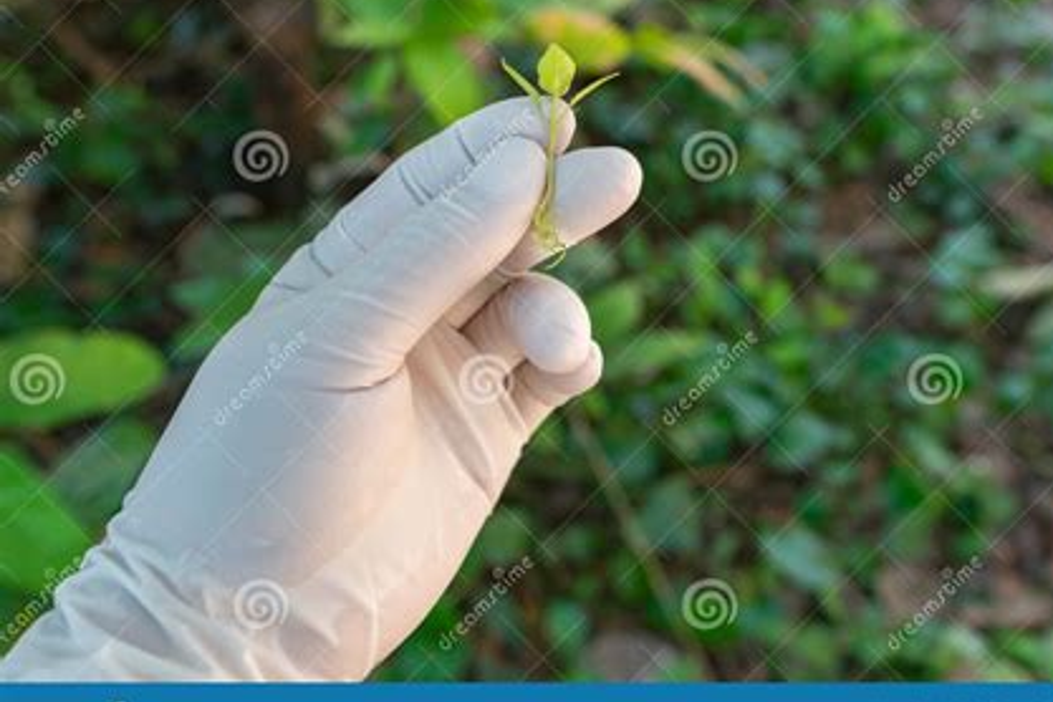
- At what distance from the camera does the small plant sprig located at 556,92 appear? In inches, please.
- 22.3 in.
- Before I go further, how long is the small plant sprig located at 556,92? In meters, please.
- 0.056 m.
